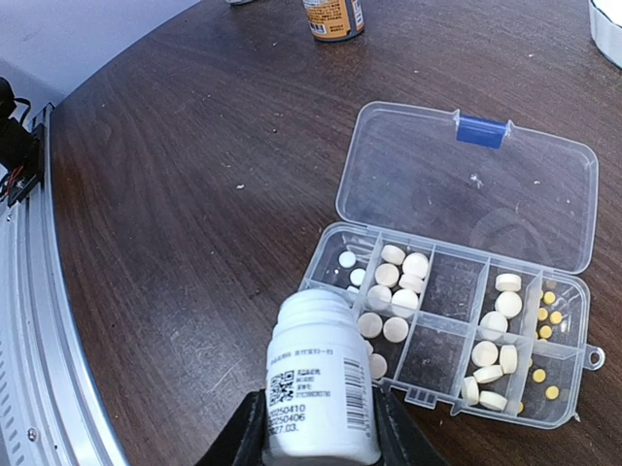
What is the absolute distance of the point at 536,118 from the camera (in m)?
0.182

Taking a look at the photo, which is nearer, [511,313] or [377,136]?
[511,313]

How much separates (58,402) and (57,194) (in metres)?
0.221

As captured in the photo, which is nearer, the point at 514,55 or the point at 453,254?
the point at 453,254

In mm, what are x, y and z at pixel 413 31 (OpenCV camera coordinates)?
(94, -190, 267)

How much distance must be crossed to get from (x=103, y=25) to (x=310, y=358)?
0.694 m

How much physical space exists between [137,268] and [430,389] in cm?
18.5

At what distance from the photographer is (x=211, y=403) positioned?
0.140 meters

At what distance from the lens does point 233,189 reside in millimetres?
208

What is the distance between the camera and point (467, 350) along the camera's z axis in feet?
0.369

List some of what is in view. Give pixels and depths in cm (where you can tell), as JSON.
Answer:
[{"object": "clear pill box", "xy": [466, 185]}, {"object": "small open white bottle", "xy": [320, 380], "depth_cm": 7.8}]

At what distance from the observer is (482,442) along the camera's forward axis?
4.13 inches

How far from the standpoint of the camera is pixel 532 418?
0.100m

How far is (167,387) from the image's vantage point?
0.487 feet

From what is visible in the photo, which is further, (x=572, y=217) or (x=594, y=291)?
(x=572, y=217)

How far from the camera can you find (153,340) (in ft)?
0.542

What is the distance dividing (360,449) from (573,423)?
0.110 m

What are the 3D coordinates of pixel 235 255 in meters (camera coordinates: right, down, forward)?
(-0.045, 0.014, 0.181)
